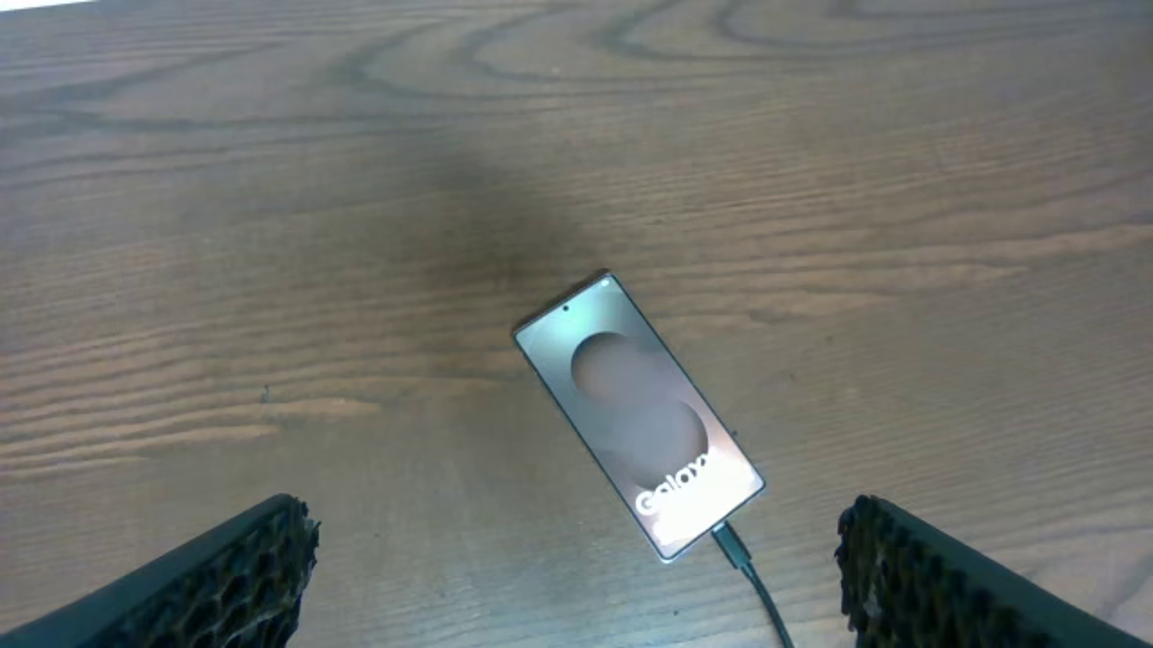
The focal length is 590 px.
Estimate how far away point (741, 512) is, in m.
0.346
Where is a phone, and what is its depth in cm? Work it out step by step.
Pixel: (681, 476)
Edge pixels: (555, 303), (716, 524)
Span in the image = sqrt((716 - 555)^2 + (524 - 303)^2) = 273 px
Physical span: about 16.3 cm
Depth = focal length * physical span / span in the image = 590 * 16.3 / 273 = 35.2 cm
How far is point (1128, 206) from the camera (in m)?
0.429
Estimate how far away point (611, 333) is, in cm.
36.6
